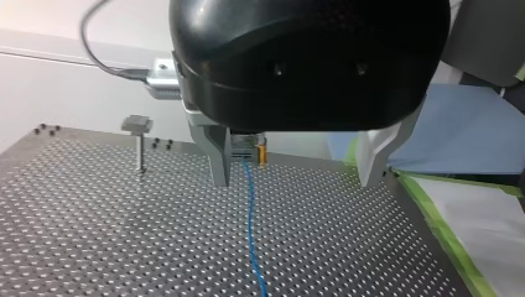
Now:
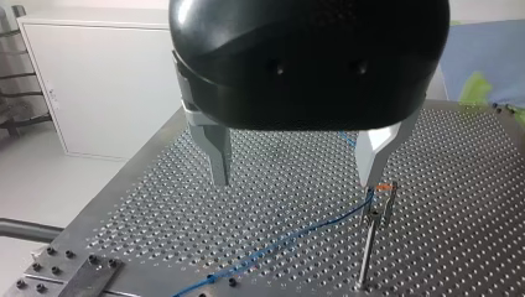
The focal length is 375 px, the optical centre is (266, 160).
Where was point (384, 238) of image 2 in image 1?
out of view
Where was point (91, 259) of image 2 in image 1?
out of view
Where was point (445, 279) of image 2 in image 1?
out of view
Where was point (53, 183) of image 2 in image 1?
out of view
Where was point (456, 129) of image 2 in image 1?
[345, 193]
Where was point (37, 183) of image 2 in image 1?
out of view
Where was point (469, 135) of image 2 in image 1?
[359, 201]
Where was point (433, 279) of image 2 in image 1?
out of view
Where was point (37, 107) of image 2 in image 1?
out of view
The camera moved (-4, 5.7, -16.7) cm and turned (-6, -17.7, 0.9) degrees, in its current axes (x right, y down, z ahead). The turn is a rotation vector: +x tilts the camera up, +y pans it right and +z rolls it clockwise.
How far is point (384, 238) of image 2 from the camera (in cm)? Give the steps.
Match in image 1: out of view, so can't triangulate
Estimated depth: about 56.7 cm
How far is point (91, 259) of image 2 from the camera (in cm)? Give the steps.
Match in image 1: out of view, so can't triangulate
Estimated depth: about 53.0 cm
